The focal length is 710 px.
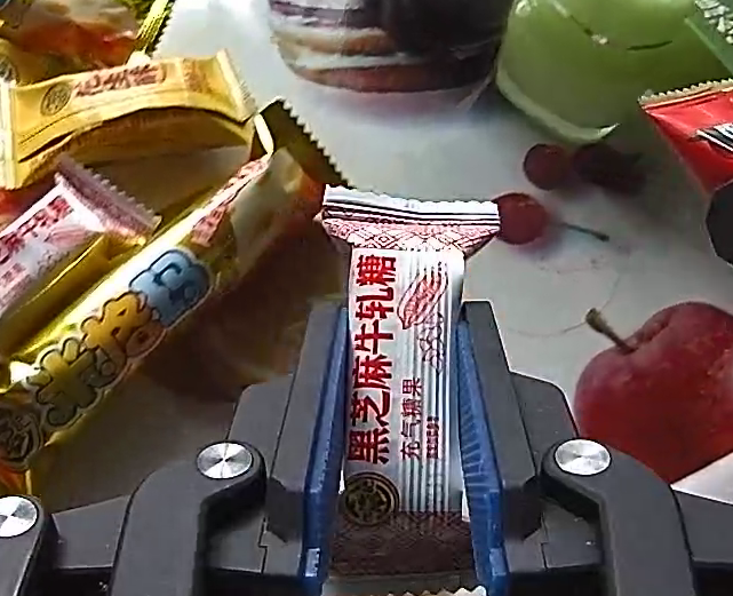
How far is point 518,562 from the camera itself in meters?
0.073

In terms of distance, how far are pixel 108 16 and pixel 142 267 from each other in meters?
0.094

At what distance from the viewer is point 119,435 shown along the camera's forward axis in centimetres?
17.1

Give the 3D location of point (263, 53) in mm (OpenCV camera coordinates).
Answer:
(-36, -83, 230)

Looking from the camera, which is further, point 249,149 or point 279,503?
point 249,149

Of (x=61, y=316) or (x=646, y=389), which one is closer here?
(x=61, y=316)

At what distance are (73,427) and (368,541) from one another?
8.6 centimetres

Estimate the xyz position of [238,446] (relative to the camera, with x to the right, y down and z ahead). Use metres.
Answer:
(-0.016, 0.019, 0.086)

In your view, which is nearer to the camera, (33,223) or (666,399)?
(33,223)

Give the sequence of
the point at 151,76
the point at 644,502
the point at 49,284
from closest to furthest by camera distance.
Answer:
the point at 644,502
the point at 49,284
the point at 151,76

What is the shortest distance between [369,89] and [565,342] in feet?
0.347

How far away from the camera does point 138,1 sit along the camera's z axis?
0.212 metres

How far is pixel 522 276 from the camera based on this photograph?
0.209m

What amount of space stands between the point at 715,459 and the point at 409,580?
0.130 m

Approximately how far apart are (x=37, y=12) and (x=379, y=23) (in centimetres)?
12.4

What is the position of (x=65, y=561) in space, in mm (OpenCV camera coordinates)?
(-34, 32, 72)

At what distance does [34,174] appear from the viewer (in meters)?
0.181

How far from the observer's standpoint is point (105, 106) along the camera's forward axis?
18.6cm

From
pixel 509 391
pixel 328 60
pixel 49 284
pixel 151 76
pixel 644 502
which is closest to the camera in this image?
pixel 644 502

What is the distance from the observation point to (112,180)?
198 millimetres

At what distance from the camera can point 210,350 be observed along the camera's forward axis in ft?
0.606

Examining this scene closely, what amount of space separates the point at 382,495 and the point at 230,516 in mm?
33

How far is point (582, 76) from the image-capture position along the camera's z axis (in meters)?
0.206
